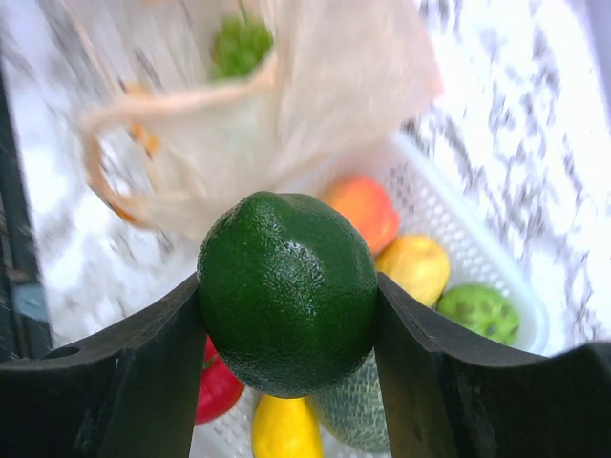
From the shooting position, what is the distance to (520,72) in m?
0.484

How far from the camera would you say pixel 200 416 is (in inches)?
11.56

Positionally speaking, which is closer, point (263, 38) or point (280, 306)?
point (280, 306)

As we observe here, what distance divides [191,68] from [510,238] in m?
0.417

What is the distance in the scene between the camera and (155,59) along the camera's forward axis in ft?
1.102

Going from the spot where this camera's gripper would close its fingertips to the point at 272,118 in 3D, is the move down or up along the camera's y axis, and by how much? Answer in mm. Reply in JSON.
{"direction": "up", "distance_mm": 90}

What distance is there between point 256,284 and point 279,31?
0.183m

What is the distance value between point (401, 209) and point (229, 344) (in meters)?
0.273

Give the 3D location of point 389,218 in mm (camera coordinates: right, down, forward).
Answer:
(73, -12, 337)

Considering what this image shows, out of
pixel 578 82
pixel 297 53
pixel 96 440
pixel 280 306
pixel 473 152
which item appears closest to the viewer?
pixel 96 440

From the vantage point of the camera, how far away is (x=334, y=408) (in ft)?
0.924

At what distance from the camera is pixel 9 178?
1.125 ft

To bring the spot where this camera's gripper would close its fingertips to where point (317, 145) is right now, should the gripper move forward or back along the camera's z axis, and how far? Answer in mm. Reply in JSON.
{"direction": "forward", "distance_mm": 100}

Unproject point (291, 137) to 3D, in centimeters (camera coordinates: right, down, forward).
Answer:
(-1.0, -5.9, 23.7)

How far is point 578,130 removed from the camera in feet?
1.639

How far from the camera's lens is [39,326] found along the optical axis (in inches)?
13.41

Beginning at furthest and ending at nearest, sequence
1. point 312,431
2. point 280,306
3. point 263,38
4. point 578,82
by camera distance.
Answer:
point 578,82, point 263,38, point 312,431, point 280,306

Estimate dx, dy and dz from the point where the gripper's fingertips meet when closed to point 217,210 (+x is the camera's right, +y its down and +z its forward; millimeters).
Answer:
(-55, -34, 104)

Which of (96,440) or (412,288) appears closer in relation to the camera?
(96,440)

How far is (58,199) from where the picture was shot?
34.8 centimetres

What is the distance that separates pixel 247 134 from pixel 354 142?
0.269 ft

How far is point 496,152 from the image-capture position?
0.466m

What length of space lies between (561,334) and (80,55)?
2.067 ft

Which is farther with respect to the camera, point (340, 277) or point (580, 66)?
point (580, 66)

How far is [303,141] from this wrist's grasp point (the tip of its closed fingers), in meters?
0.121

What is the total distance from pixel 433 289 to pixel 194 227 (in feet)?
0.698

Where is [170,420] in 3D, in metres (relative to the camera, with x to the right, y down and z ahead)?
(-0.036, 0.050, 0.098)
